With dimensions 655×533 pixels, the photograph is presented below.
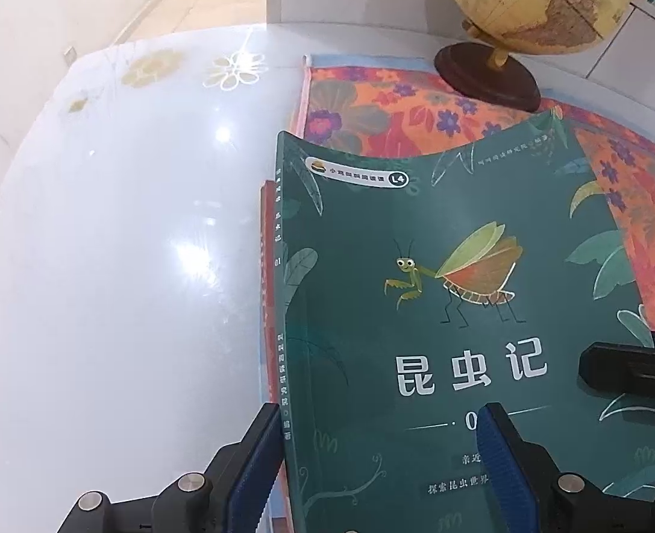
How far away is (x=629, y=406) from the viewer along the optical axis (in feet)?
0.326

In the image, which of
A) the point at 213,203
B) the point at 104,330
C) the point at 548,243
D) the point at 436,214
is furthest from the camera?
the point at 213,203

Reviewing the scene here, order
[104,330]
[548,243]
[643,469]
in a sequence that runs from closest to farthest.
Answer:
[643,469] < [548,243] < [104,330]

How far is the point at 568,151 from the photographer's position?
0.144 meters

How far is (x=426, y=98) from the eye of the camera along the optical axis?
1.051ft

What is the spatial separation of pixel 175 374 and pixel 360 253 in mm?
151

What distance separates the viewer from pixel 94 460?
0.631 feet

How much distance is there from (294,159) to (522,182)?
0.108 metres

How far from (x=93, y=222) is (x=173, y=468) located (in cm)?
20.8

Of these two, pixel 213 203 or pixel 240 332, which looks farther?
pixel 213 203

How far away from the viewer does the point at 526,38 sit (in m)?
0.260

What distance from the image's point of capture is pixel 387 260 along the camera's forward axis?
0.519 ft

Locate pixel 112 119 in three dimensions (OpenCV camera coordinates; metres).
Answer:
(-0.234, -0.163, 0.329)

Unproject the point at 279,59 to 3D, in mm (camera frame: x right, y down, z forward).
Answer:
(-61, -235, 372)

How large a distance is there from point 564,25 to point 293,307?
322mm

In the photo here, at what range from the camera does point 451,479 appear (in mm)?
113

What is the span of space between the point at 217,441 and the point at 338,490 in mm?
129

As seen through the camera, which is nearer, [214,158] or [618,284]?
[618,284]

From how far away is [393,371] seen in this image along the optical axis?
5.28 inches

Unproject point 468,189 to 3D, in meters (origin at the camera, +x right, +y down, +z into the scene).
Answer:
(0.068, -0.040, 0.170)

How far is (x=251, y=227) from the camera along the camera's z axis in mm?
270

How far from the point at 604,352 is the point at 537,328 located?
0.106 ft

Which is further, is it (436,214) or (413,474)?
(436,214)
